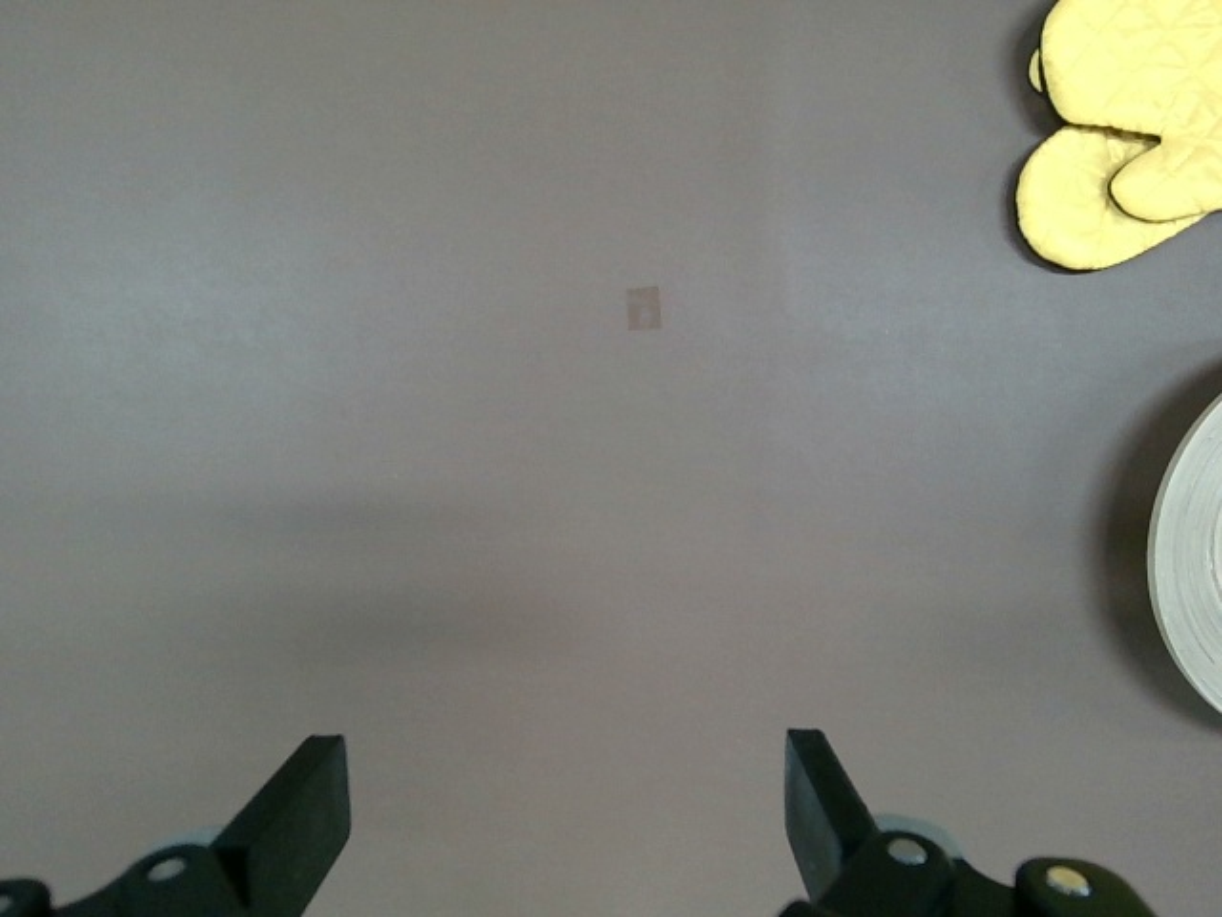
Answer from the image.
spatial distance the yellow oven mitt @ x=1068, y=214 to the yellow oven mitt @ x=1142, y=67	3.8 in
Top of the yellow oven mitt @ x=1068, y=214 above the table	0.6 in
